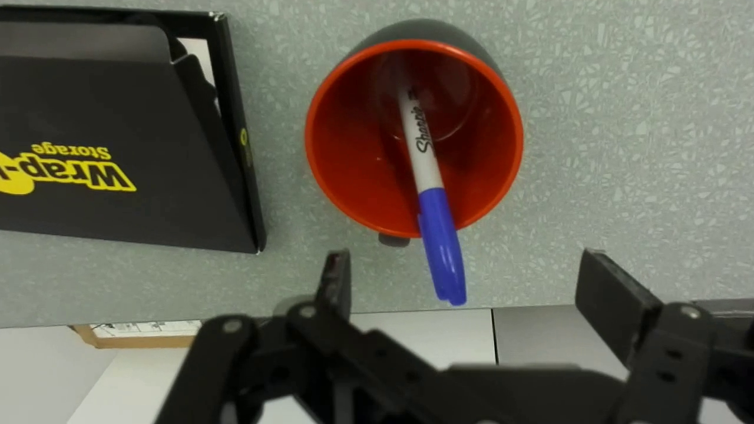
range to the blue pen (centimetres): 17.9
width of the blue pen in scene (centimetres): 1.3
